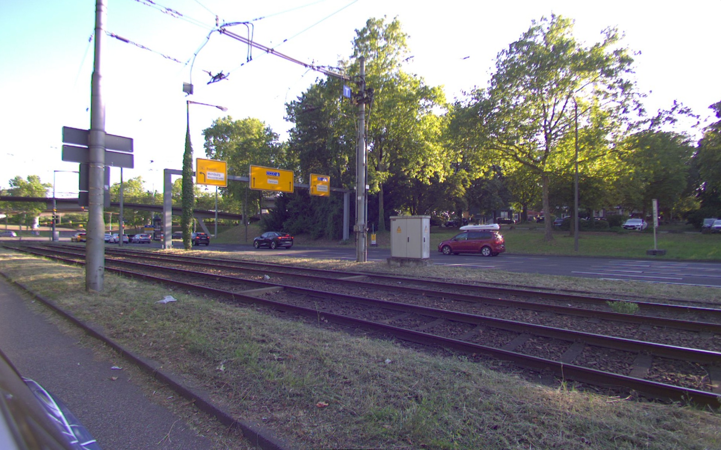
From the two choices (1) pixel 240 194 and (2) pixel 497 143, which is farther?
(1) pixel 240 194

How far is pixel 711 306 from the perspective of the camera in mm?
7143

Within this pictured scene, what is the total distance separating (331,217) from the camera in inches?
1651

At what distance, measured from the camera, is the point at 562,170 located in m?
28.0

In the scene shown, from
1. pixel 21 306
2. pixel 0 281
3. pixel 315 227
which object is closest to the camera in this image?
pixel 21 306

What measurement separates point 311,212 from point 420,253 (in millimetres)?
40127

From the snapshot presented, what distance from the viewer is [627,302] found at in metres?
6.78

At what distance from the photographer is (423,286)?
416 inches

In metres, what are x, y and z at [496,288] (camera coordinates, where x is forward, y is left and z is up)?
(9.18, -3.47, -1.54)

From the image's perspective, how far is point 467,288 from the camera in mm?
9785

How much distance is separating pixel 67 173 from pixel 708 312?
6841cm

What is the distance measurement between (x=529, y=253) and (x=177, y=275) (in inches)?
872

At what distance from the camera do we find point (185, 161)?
2488 cm

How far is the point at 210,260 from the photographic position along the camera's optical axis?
20.1 m

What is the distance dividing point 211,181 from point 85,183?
2173 centimetres

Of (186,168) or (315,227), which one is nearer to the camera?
(186,168)

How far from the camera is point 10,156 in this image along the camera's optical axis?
97.3 ft

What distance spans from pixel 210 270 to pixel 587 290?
12.5 meters

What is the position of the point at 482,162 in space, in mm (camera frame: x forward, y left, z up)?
(33790, -11526, 5343)

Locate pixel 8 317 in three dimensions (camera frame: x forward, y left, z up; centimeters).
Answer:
(648, 600, -158)

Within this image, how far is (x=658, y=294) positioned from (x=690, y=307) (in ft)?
3.51

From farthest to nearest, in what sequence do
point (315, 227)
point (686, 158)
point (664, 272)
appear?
1. point (315, 227)
2. point (686, 158)
3. point (664, 272)
